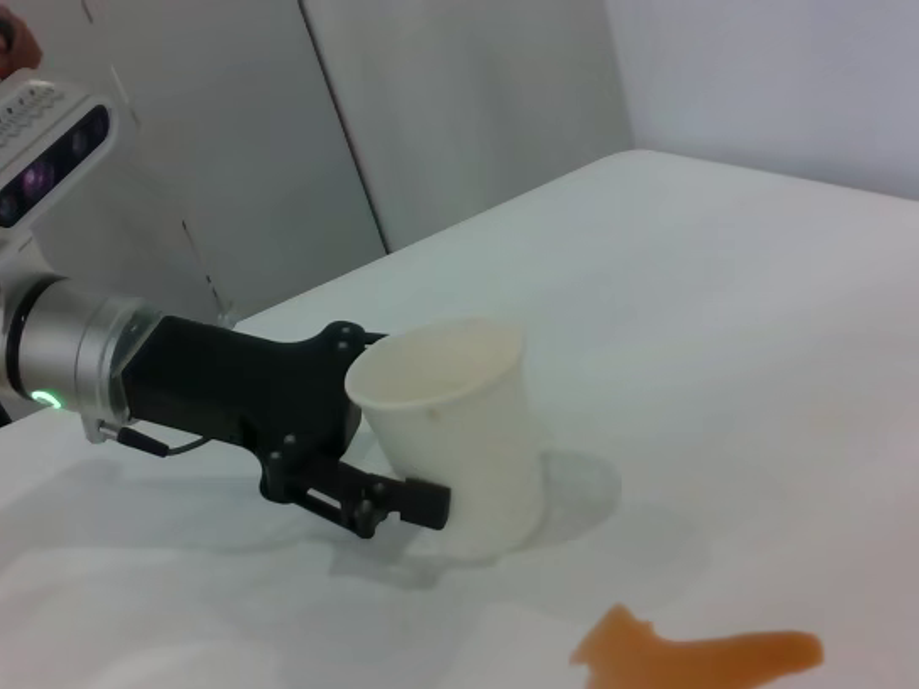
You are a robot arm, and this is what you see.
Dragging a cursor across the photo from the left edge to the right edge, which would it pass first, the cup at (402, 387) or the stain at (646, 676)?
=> The cup.
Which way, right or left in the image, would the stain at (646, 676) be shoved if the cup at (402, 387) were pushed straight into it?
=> Right.
